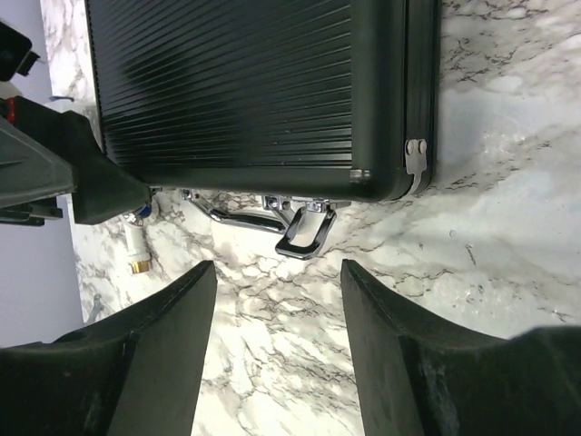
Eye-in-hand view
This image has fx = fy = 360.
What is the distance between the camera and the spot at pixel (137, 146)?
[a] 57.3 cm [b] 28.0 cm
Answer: [b]
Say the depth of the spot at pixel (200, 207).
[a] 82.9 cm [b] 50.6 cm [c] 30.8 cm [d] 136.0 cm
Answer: [c]
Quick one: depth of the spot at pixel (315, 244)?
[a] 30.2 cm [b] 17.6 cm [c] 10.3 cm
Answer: [b]
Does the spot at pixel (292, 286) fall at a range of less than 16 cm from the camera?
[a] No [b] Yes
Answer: [a]
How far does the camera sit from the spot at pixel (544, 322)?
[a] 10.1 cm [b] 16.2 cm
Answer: [b]
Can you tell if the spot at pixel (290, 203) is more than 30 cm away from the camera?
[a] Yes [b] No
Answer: [b]
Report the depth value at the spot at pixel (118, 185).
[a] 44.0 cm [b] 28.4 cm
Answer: [b]
